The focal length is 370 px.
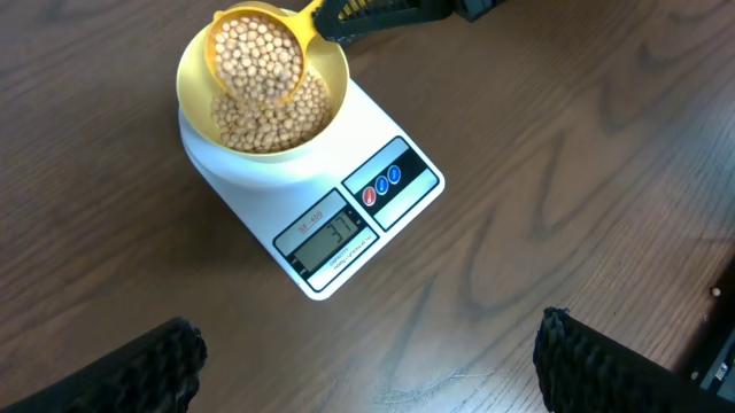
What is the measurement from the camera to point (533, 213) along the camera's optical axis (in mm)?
338

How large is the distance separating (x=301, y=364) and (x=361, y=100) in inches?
8.85

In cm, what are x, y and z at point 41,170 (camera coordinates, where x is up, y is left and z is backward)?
(3.1, 27.9, -31.3)

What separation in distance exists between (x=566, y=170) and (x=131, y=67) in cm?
42.3

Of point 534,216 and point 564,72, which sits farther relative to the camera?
point 564,72

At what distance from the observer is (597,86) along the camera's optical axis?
384 mm

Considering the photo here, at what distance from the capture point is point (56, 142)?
0.32 m

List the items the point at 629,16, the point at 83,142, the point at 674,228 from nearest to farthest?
the point at 83,142 < the point at 674,228 < the point at 629,16

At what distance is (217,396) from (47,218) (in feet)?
0.66

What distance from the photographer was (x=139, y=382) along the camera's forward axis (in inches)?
2.80

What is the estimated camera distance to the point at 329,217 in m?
0.30

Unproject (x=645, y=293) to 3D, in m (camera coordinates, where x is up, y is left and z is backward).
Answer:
(-0.076, -0.243, -0.325)

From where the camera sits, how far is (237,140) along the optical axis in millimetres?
286

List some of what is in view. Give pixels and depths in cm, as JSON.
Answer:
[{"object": "bowl", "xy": [334, 79], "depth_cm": 29.0}, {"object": "scoop", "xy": [303, 32], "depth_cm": 23.1}, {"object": "scale", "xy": [379, 126], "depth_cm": 32.5}]

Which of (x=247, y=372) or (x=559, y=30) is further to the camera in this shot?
(x=559, y=30)

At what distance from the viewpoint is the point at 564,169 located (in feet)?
1.16

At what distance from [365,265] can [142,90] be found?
0.26 meters

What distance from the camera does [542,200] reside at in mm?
343
